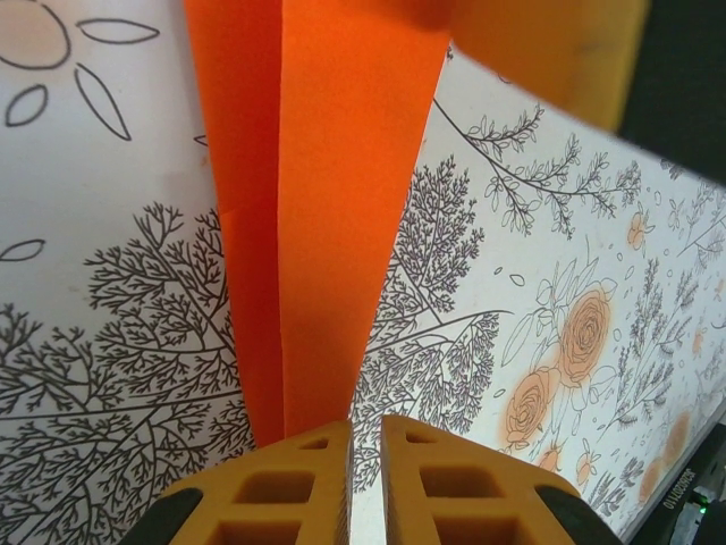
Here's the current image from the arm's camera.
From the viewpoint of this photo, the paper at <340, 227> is eighty-two millimetres away.
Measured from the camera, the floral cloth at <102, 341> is seventy millimetres away.
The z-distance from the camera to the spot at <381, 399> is one hundred twelve millimetres.
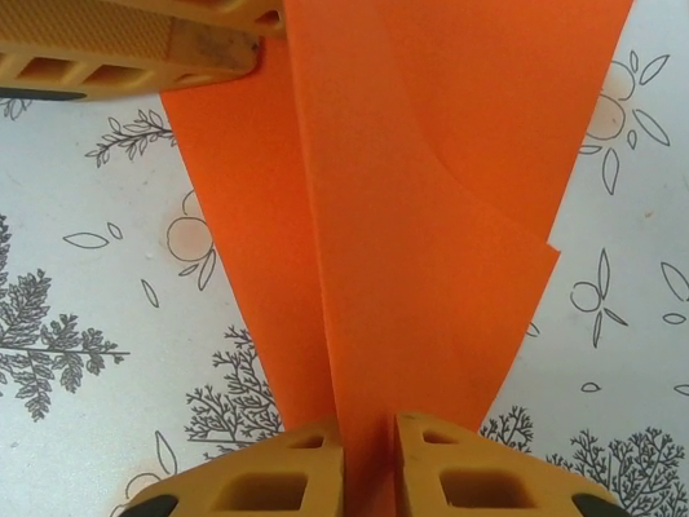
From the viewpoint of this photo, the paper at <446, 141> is one hundred eight millimetres away.
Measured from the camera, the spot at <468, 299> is one hundred four millimetres away.
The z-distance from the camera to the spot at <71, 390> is one hundred eight millimetres.
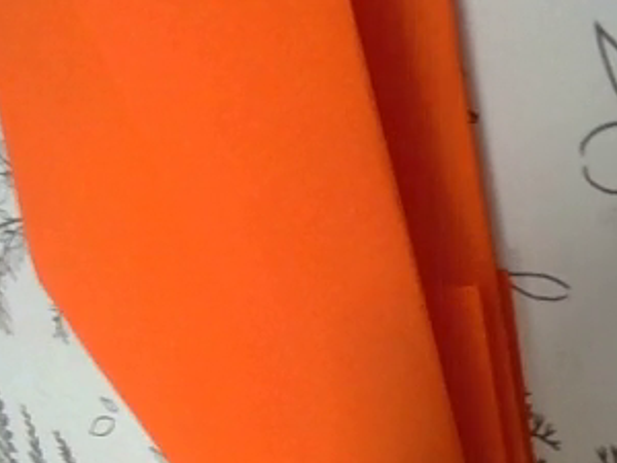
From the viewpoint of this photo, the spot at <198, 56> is ninety-seven millimetres away.
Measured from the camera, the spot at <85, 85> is one hundred twenty-two millimetres away.
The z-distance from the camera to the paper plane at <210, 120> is ninety-eight millimetres.
